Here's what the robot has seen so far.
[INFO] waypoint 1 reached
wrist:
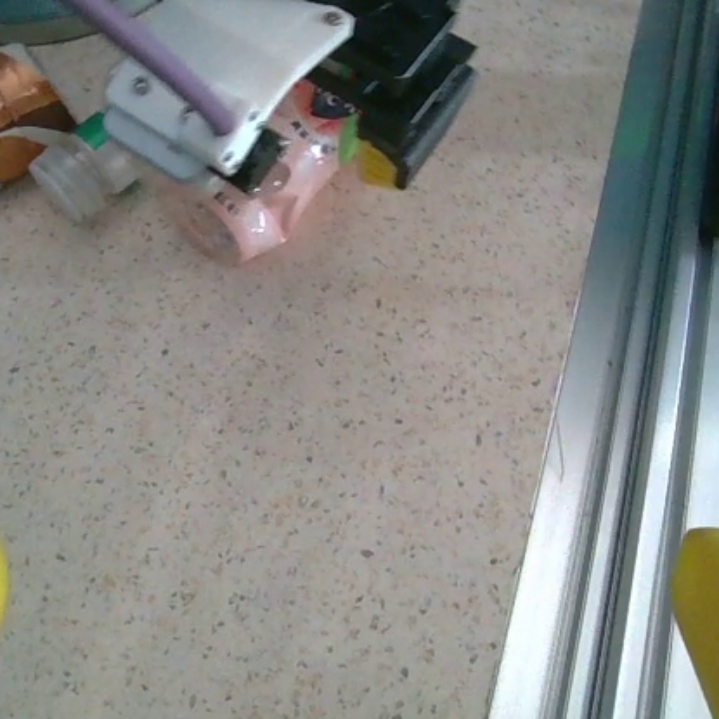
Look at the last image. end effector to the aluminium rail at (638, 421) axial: 19.6 centimetres.
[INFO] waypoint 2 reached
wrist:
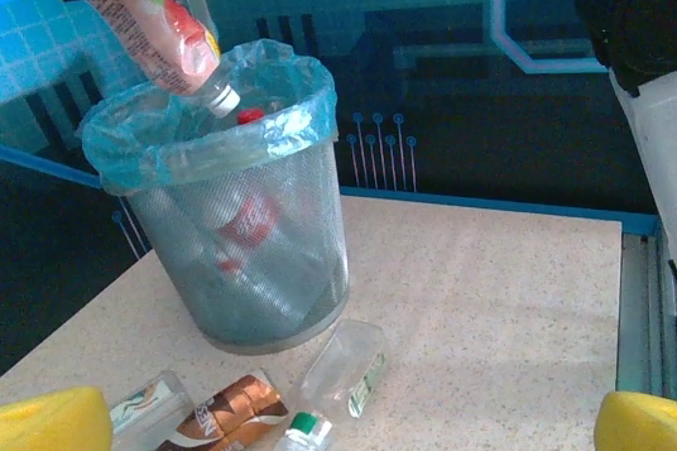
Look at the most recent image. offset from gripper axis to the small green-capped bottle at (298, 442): Left 4.5 centimetres, then down 29.3 centimetres.
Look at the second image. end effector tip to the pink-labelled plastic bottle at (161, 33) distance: 37.8 centimetres.
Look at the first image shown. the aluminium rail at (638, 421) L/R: Right.
